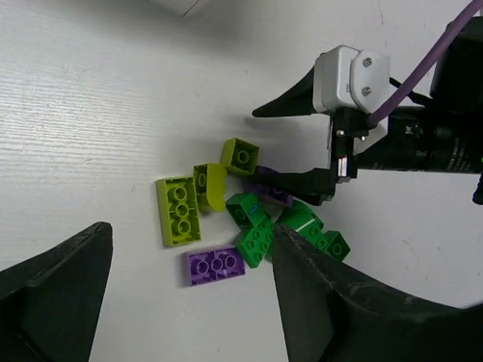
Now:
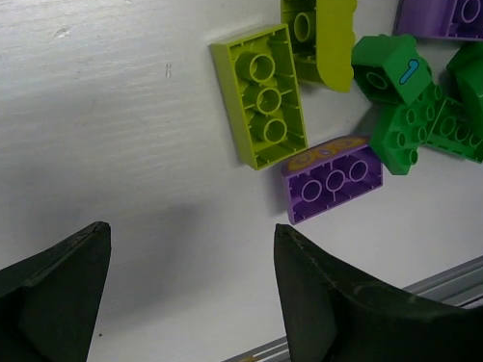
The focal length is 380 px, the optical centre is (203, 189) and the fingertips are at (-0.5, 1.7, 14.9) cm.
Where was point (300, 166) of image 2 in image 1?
[196, 251]
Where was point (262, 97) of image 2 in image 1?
[179, 208]
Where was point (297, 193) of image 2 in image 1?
[194, 267]
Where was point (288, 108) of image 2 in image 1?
[192, 218]
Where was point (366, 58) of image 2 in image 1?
[233, 201]
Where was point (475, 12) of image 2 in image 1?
[280, 188]
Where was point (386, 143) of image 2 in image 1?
[244, 245]
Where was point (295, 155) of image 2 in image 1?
[194, 247]
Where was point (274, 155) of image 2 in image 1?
[182, 240]
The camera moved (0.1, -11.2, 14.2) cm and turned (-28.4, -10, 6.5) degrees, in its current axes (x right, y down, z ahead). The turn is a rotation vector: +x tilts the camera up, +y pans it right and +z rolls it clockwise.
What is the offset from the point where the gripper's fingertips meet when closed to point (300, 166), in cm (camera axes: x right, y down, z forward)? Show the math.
Same point in image 1: (196, 251)
Lens distortion: small
Corrected for the turn = (196, 251) rotated by (28.4, 10, -6.5) degrees = (261, 53)
Shift in y = 53 - 166 = -113 px
Pixels from centre = 53 - 189 = -136 px
Depth = (focal length · move down - pixels from centre · move ahead) / shift = (380 · (-11.2) - (-136) · 14.2) / (-113) = (-4256 - (-1931.2)) / (-113) = -2324.8 / (-113) = 20.6 cm
Right of the camera = (x - centre x) · depth / focal length = (300 - 203) · 20.6 / 380 = 5.3 cm
Down from the camera = (y - centre y) · depth / focal length = (166 - 189) · 20.6 / 380 = -1.2 cm
Offset = (right, down, depth) - fingertips = (5.3, -1.2, 20.6) - (-0.5, 1.7, 14.9) = (5.8, -2.9, 5.7) cm
Between the fingers? no
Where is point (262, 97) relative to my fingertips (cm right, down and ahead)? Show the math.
Same point in image 1: (179, 208)
Lens distortion: small
Corrected for the turn = (179, 208) rotated by (28.4, 10, -6.5) degrees = (239, 6)
Shift in y = 6 - 97 = -91 px
Pixels from centre = 6 - 189 = -183 px
Depth = (focal length · move down - pixels from centre · move ahead) / shift = (380 · (-11.2) - (-183) · 14.2) / (-91) = (-4256 - (-2598.6)) / (-91) = -1657.4 / (-91) = 18.2 cm
Right of the camera = (x - centre x) · depth / focal length = (262 - 203) · 18.2 / 380 = 2.8 cm
Down from the camera = (y - centre y) · depth / focal length = (97 - 189) · 18.2 / 380 = -4.4 cm
Offset = (right, down, depth) - fingertips = (2.8, -4.4, 18.2) - (-0.5, 1.7, 14.9) = (3.3, -6.1, 3.3) cm
Between the fingers? no
